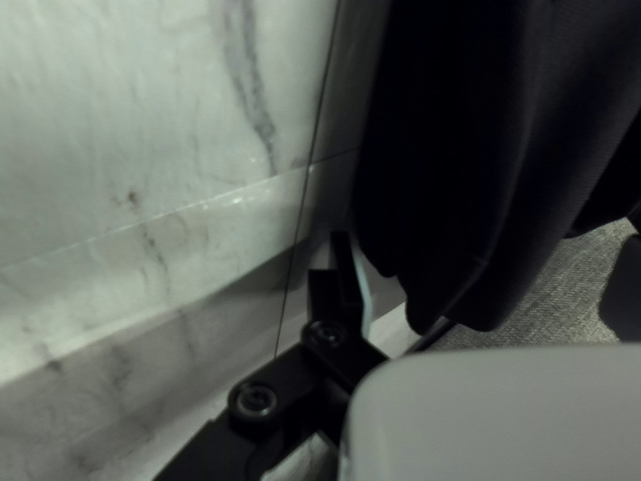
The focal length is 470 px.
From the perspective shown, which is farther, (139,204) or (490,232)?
(490,232)

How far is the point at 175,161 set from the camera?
9.3 centimetres

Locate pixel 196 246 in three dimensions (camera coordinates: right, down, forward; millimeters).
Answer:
(-30, 1, 112)

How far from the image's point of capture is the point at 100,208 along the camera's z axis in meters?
0.087

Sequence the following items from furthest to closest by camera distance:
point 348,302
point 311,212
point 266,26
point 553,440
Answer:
point 311,212 → point 348,302 → point 266,26 → point 553,440

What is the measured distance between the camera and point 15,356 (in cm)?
9.3

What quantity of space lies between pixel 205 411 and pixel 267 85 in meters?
0.117

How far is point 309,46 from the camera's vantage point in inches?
3.99

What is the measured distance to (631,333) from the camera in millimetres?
146

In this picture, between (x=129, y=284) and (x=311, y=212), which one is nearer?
(x=129, y=284)

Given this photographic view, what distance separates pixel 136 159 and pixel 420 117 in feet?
0.226

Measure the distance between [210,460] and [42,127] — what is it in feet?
0.213

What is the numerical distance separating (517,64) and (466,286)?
59mm

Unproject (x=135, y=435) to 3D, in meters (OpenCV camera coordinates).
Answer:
(-0.057, 0.061, 0.142)

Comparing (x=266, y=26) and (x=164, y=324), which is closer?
(x=266, y=26)

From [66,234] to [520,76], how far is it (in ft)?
0.306

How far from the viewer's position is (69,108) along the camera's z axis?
0.073 metres

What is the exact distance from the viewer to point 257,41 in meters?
0.091

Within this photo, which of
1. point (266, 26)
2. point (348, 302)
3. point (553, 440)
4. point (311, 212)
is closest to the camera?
point (553, 440)

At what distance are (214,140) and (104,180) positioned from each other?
0.079 feet

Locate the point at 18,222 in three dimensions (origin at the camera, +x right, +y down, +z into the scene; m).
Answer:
(-0.052, -0.003, 0.077)

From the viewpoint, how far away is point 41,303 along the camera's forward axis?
90mm

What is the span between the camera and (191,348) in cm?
13.5
